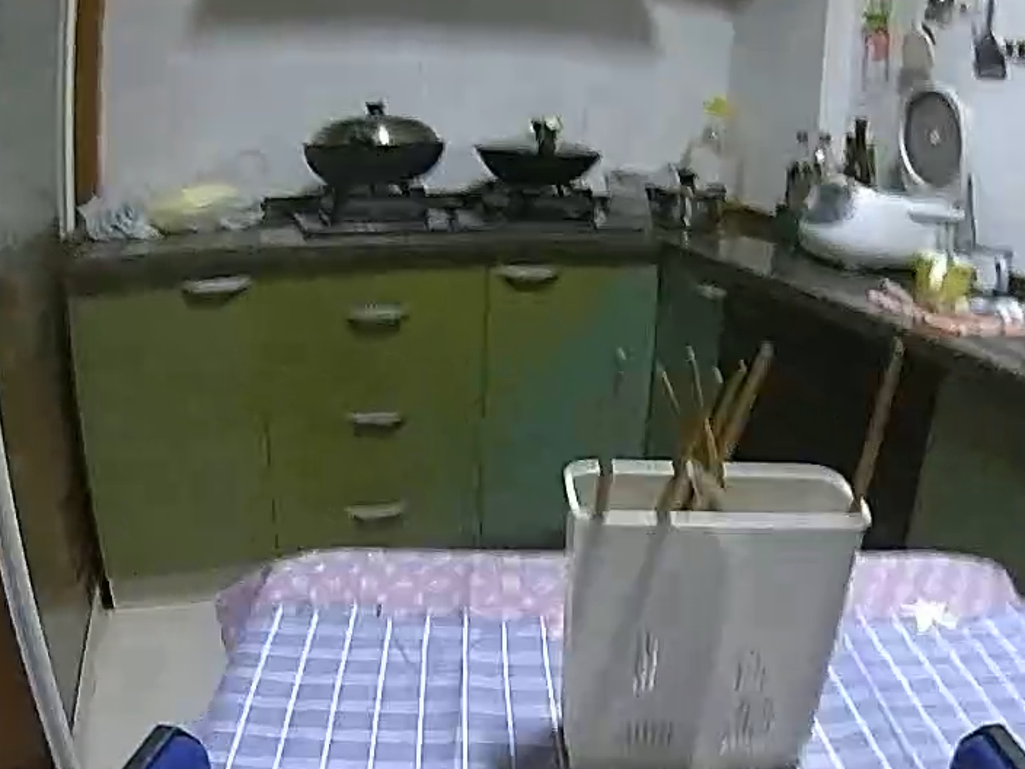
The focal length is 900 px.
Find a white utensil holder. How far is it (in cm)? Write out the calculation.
Position in the image: (696, 621)
Edges: (565, 616), (838, 620)
Size in the image = sqrt((838 - 565)**2 + (620 - 616)**2) = 273 px
Real size ~ 14.0 cm
Depth = focal length * real size / size in the image = 900 * 14.0 / 273 = 46.2 cm
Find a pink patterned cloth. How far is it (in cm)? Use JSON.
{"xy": [405, 580], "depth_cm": 66.0}
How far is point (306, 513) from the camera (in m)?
1.932
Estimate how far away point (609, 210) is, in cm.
225.7
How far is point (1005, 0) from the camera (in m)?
1.576
